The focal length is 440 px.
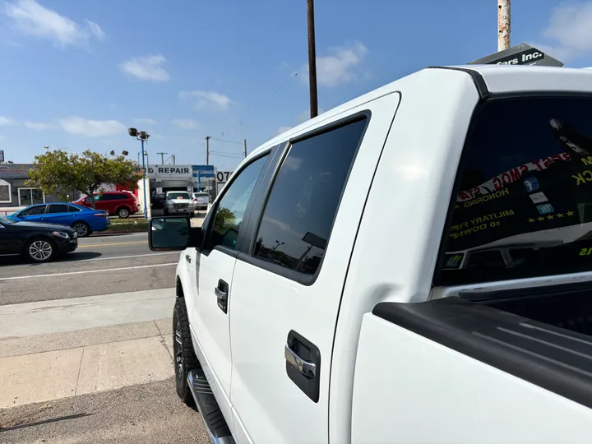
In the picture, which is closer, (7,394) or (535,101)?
(535,101)

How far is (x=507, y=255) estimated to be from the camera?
1326mm

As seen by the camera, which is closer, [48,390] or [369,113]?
[369,113]

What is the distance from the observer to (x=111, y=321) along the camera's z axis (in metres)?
5.98

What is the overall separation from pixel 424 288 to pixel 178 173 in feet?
175

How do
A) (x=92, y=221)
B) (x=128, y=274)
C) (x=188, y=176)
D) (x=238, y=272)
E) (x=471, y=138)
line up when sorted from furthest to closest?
(x=188, y=176) → (x=92, y=221) → (x=128, y=274) → (x=238, y=272) → (x=471, y=138)

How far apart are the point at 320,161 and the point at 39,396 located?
3.51m

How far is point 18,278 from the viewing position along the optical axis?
923 centimetres

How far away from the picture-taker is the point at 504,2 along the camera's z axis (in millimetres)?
6148

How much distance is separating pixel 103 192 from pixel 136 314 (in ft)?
82.4

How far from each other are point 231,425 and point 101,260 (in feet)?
35.1

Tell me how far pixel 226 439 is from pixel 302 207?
1.26 metres

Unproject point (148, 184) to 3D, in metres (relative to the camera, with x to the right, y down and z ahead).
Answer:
(-11.50, -2.92, 34.44)

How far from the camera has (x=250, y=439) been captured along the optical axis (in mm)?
1762

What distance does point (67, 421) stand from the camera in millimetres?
3383

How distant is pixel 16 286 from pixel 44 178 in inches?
719

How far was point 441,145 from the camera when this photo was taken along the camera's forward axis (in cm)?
118

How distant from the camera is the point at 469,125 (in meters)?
1.22

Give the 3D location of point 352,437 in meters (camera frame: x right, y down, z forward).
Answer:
(0.15, 0.57, 1.17)

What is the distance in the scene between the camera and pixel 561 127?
143cm

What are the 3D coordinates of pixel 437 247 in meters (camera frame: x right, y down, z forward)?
(0.37, 0.07, 1.16)

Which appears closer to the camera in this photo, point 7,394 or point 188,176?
point 7,394

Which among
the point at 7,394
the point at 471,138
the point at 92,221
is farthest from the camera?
the point at 92,221
